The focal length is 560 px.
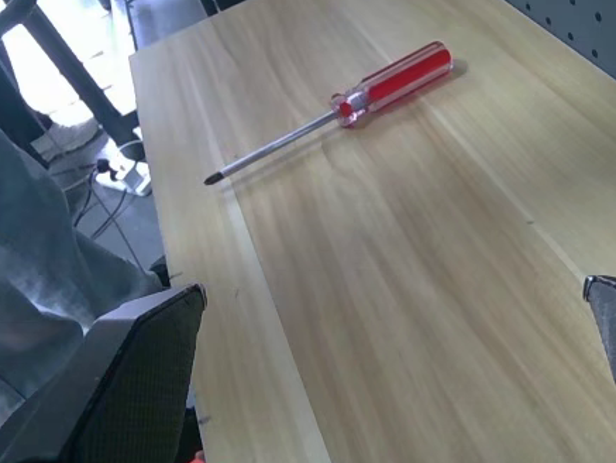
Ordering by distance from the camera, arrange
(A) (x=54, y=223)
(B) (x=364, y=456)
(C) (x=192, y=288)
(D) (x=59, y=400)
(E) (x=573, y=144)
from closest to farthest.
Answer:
(D) (x=59, y=400), (C) (x=192, y=288), (B) (x=364, y=456), (E) (x=573, y=144), (A) (x=54, y=223)

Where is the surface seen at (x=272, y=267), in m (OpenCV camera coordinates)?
(-0.020, 0.021, 0.318)

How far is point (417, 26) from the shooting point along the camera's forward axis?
0.424m

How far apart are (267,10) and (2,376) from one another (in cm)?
60.2

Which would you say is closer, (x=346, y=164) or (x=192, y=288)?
(x=192, y=288)

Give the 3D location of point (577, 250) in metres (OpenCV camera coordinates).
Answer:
(0.130, 0.009, 0.259)

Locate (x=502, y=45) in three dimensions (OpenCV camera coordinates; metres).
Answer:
(0.133, -0.127, 0.374)

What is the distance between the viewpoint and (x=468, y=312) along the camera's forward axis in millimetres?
259

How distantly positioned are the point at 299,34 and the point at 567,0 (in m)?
0.221

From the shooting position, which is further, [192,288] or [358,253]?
[358,253]

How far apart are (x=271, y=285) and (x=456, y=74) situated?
19.3 cm

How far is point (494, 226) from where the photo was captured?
11.20 inches

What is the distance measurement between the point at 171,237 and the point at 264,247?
6.9 cm

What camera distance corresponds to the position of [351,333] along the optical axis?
274 millimetres

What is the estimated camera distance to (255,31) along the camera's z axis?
0.508 metres

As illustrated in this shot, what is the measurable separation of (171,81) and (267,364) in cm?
30.7

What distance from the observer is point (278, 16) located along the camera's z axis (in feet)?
1.681

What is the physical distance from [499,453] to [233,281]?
171 mm

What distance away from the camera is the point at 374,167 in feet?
1.123

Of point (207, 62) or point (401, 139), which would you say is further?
point (207, 62)

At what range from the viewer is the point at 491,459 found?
0.704ft

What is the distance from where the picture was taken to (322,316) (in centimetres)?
28.5

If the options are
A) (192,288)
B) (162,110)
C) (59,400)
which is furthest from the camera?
(162,110)
